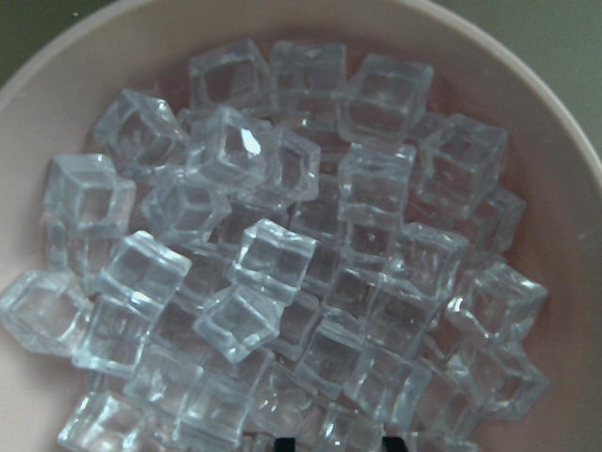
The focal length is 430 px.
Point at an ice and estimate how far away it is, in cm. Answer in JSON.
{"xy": [44, 308], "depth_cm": 14.4}
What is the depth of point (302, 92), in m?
0.139
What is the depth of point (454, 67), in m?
0.124
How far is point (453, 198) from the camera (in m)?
0.142
